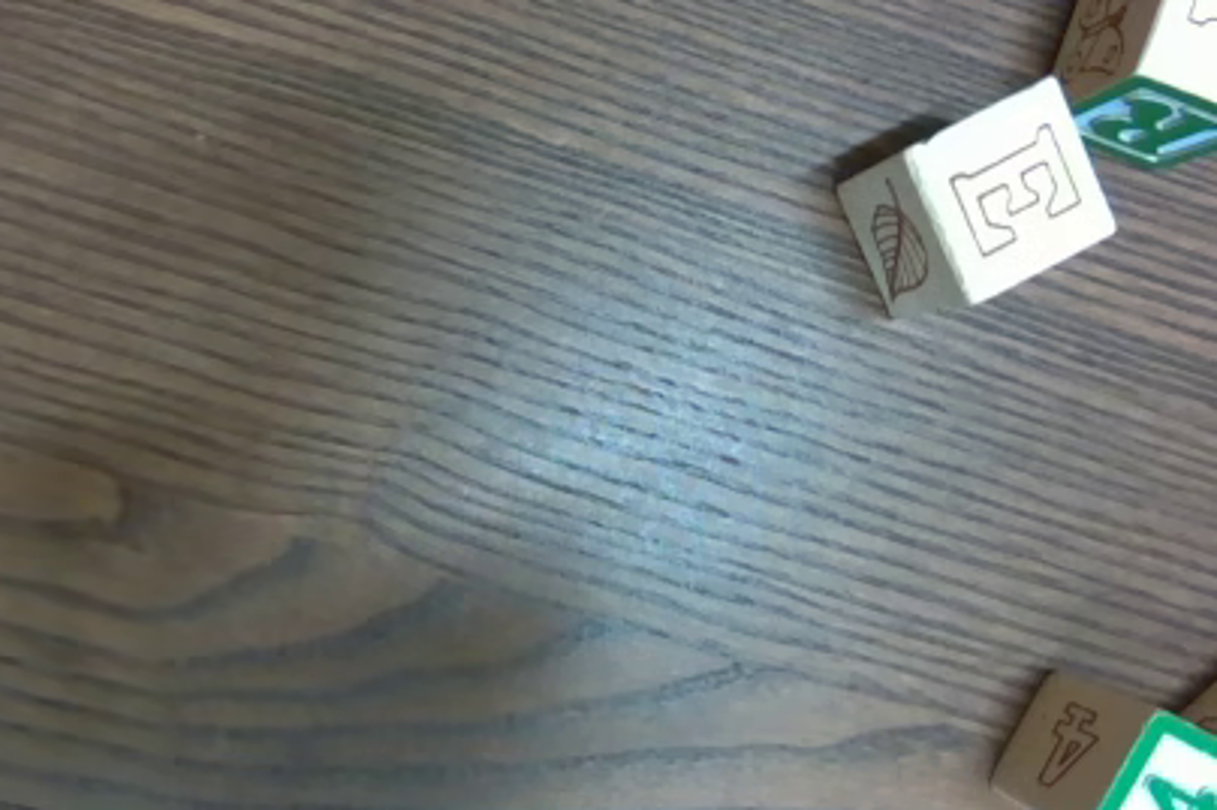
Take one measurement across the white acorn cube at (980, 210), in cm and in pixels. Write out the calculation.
Real span ≈ 3.0 cm
Edge pixels: (942, 133), (1017, 284)
Span in pixels = √((1017 - 942)² + (284 - 133)²) = 169 px
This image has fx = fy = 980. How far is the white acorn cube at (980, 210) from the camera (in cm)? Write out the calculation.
Distance = focal length · real span / span in pixels = 980 · 3.0 / 169 = 17.4 cm
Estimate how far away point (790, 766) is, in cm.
21.1
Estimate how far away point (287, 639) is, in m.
0.201
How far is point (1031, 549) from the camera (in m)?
0.210
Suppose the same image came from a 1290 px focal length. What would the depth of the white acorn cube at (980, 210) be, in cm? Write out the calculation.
Distance = focal length · real span / span in pixels = 1290 · 3.0 / 169 = 22.9 cm
